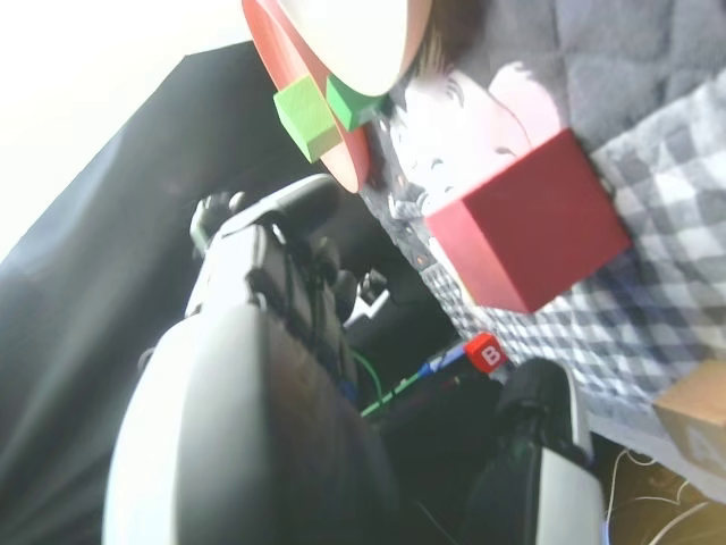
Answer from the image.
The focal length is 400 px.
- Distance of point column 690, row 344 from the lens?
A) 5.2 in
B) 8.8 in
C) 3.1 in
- A)
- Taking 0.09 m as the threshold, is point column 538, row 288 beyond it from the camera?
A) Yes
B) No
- A)
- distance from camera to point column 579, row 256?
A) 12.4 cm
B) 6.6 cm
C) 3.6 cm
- A)
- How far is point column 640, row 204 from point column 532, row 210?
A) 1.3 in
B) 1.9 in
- A)
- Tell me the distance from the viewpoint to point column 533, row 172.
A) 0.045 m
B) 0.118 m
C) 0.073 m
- B)
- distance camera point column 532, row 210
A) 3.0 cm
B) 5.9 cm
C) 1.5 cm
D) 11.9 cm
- D)
